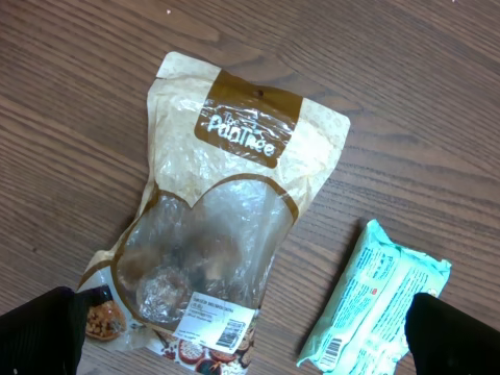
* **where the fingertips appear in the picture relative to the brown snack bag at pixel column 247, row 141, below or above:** below
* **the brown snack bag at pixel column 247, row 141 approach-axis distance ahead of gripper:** 171 millimetres
